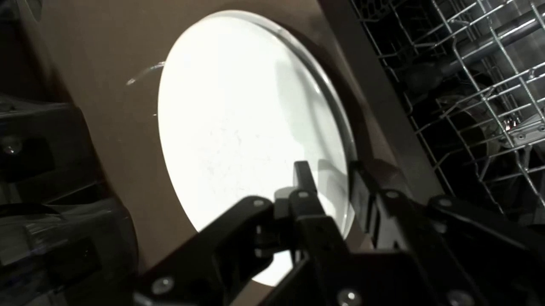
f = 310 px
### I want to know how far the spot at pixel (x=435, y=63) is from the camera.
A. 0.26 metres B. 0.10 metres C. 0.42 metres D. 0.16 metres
C. 0.42 metres

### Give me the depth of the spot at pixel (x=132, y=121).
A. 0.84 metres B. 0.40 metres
B. 0.40 metres

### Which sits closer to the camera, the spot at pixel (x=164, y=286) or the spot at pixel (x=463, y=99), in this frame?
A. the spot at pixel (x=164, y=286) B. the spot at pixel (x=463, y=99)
A. the spot at pixel (x=164, y=286)

